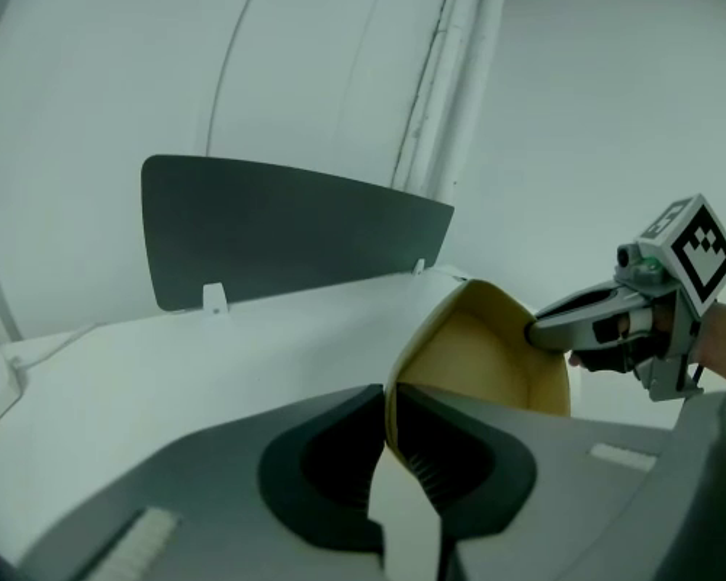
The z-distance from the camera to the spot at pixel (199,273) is 31.5 cm.
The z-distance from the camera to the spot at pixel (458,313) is 18.4 cm.
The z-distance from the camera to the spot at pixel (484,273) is 81.8 cm.
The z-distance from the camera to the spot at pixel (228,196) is 28.6 cm.
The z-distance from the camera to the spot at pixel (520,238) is 68.6 cm.
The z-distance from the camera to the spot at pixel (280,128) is 37.4 cm.
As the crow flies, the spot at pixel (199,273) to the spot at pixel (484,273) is 91.4 cm.
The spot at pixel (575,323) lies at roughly 12.4 cm from the camera.
